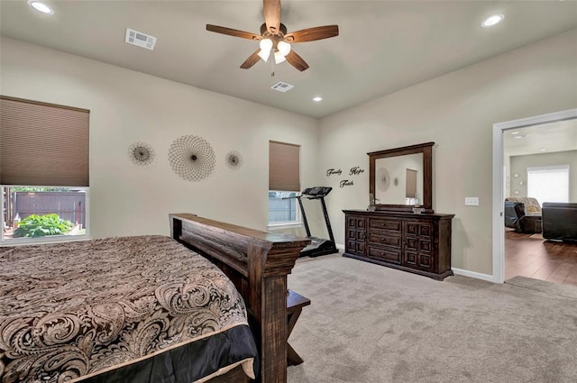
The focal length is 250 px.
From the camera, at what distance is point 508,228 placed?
27.9ft

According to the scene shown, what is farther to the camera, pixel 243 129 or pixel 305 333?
pixel 243 129

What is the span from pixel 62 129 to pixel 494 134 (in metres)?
5.84

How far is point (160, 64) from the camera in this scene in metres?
3.63

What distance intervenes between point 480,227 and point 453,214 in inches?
14.8

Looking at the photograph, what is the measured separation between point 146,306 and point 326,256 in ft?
14.4

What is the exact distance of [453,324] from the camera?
7.66ft

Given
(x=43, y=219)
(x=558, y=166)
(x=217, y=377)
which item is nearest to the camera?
(x=217, y=377)

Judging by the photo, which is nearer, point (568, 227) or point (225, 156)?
point (225, 156)

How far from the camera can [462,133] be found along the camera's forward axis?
3.84 meters

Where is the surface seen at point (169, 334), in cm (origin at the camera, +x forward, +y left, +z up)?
(100, 47, -56)

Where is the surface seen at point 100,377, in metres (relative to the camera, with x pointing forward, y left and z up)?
(0.85, 0.63, -0.62)

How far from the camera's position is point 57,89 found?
3.29m

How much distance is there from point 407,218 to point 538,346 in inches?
85.7

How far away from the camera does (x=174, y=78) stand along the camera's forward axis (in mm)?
4066

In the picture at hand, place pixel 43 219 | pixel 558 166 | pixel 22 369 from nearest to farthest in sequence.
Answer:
pixel 22 369 < pixel 43 219 < pixel 558 166

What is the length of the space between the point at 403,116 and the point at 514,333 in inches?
138

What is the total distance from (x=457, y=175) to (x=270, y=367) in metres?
3.96

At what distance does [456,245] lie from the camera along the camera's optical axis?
3900 mm

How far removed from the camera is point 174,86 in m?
4.17

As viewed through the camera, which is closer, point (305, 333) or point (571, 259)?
point (305, 333)

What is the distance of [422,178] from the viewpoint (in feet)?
14.0

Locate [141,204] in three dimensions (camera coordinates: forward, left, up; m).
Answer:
(3.85, 2.23, -0.19)
